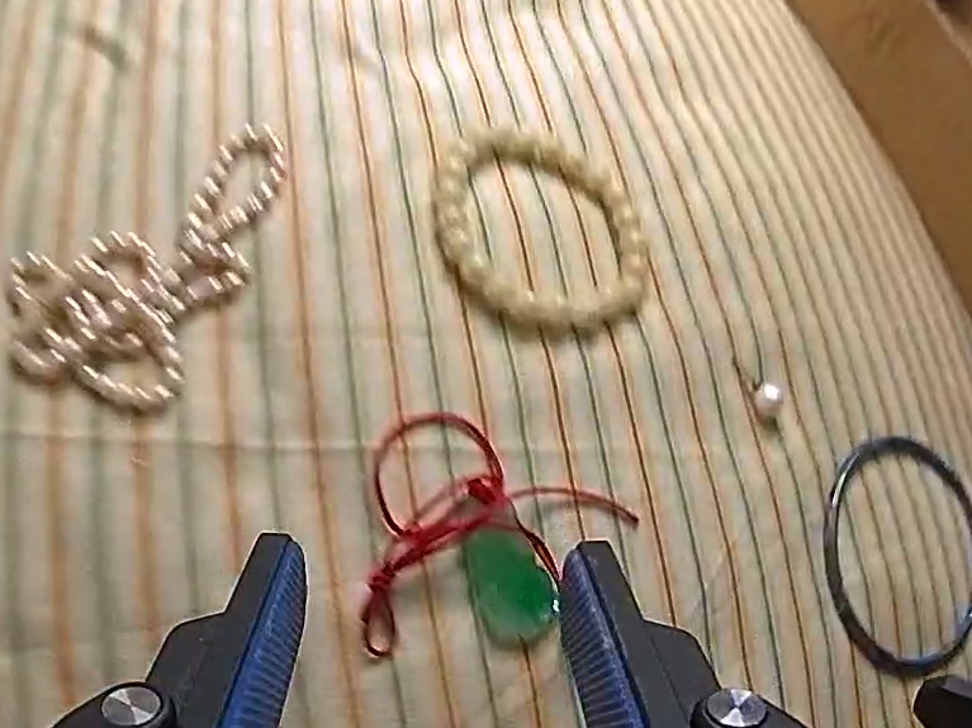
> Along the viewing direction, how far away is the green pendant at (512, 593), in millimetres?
159 mm.
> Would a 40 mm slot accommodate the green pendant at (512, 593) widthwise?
Yes.
